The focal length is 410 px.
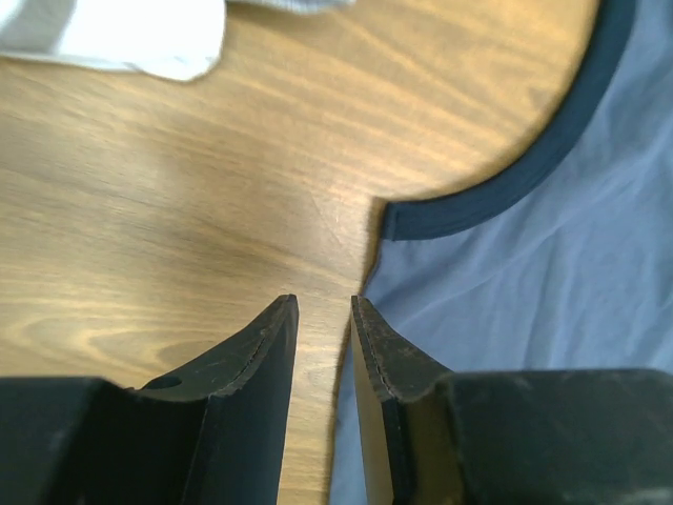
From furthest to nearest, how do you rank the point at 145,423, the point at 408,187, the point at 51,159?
the point at 408,187 → the point at 51,159 → the point at 145,423

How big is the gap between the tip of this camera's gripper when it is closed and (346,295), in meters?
0.050

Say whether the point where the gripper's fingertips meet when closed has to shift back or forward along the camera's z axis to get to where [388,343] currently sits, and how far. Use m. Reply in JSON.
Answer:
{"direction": "back", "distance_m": 0.054}

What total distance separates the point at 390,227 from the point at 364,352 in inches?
4.05

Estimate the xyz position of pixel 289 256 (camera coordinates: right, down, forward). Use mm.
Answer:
(-22, -1, 186)

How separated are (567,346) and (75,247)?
0.868 feet

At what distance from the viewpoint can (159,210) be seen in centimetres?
16.6

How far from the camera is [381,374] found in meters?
0.077

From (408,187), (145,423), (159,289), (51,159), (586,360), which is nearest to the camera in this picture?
(145,423)

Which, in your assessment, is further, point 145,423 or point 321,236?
point 321,236

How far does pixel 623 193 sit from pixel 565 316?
0.255ft

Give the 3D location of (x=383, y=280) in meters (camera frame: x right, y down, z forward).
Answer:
(0.021, 0.011, 0.198)

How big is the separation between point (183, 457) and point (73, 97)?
0.148m

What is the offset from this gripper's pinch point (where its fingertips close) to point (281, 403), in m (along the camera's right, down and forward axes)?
(-0.010, 0.024, -0.036)

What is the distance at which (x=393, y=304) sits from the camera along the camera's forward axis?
0.204m

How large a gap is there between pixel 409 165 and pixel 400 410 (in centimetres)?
16.3

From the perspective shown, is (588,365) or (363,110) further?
(588,365)

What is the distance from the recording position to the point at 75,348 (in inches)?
6.61

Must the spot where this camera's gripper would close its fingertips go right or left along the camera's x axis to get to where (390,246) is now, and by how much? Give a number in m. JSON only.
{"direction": "right", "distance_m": 0.030}

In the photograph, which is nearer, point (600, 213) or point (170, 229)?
point (170, 229)

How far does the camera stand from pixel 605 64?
0.208 m

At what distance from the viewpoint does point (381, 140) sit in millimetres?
186

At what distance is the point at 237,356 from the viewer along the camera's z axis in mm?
89

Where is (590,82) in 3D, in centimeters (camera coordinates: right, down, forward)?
(12.8, -9.0, 20.8)

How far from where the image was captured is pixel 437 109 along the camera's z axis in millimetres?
191

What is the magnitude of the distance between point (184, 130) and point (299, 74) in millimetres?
52

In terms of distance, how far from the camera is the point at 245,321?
0.187m
